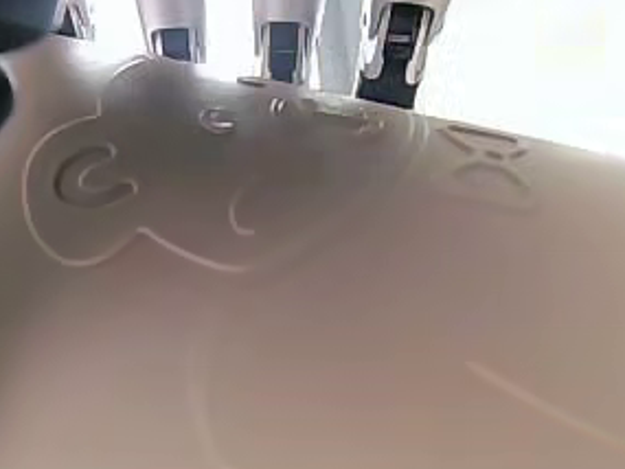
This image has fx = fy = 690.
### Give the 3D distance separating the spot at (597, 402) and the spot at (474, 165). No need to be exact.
Around 4 centimeters

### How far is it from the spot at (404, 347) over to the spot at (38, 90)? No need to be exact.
Around 7 centimeters

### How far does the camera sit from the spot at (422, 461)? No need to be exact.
Around 10 centimeters

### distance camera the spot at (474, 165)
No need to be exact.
Around 12 centimeters

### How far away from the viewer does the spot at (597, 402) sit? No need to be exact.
Around 10 centimeters

